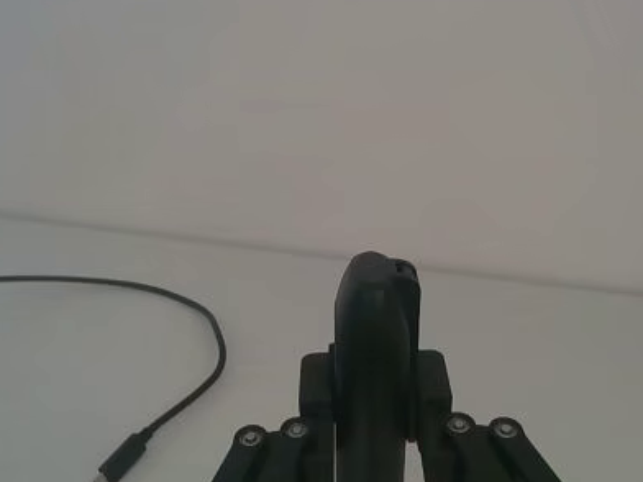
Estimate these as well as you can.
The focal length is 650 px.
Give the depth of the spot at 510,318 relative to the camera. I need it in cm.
47.4cm.
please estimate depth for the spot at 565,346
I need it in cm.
44.1cm.
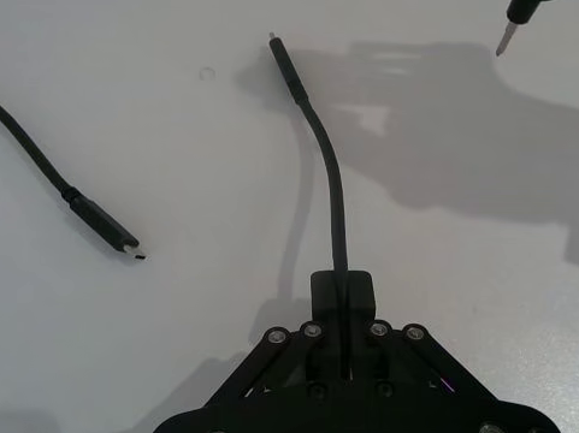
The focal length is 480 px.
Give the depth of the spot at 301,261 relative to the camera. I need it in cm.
19.0cm.
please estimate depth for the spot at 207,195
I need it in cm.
20.0cm.
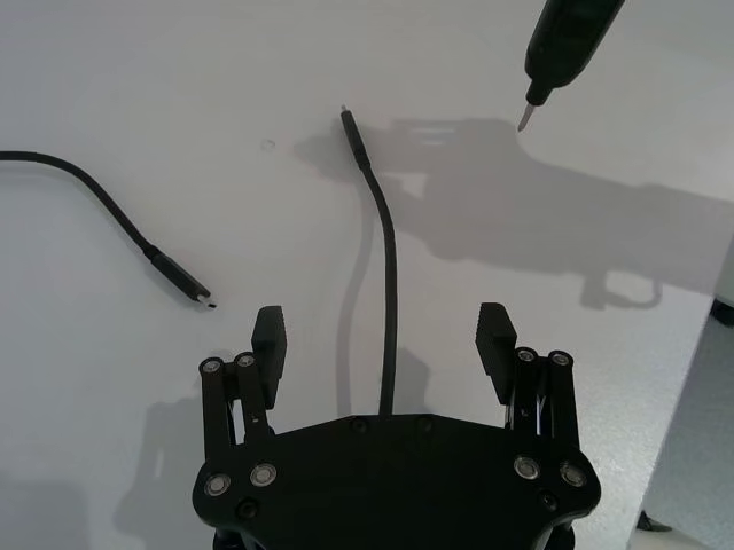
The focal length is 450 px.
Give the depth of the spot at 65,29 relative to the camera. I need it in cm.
26.2cm.
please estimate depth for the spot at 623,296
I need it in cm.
24.6cm.
